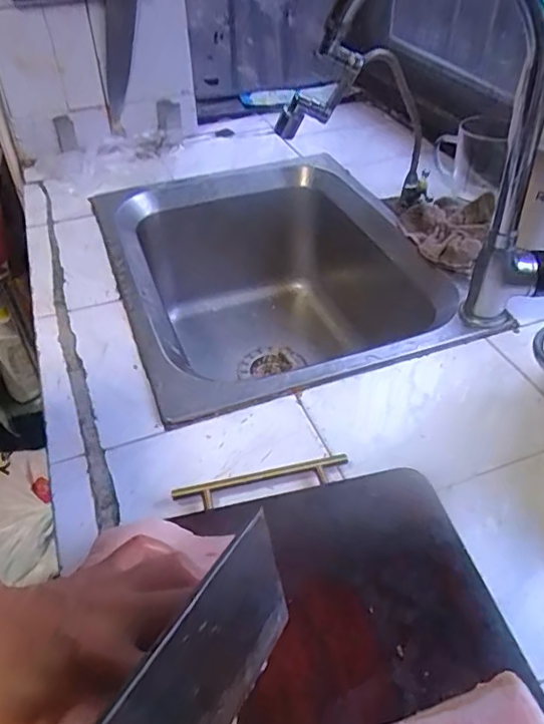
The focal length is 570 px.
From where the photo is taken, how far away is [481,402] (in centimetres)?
56.0

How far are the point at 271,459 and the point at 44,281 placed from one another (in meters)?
0.40

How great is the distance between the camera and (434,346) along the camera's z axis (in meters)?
0.60

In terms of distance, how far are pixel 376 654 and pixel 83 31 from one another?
922 mm

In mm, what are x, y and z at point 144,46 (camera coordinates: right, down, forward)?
(-204, -502, 901)

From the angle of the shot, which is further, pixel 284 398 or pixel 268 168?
pixel 268 168

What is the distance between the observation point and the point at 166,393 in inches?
21.97

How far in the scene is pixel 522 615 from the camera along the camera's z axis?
0.40 metres

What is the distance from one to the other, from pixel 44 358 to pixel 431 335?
42.0 centimetres

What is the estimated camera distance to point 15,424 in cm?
118.4

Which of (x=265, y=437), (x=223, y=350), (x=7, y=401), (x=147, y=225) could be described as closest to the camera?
(x=265, y=437)

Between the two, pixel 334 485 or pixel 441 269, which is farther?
pixel 441 269

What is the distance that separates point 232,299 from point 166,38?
0.43 m

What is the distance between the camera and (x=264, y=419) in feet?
1.75

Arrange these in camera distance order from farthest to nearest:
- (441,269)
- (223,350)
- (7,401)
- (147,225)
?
(7,401), (223,350), (147,225), (441,269)

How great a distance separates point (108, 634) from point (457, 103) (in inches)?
33.32

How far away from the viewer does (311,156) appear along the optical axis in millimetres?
939

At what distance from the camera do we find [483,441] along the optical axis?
0.53m

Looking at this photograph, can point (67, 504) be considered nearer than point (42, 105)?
Yes

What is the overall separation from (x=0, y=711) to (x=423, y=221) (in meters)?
0.69

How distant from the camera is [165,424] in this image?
0.53 meters

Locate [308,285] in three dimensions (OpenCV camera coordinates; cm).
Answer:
(6.3, -13.2, 97.5)

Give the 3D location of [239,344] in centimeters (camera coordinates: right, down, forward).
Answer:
(-5.3, -2.9, 92.1)
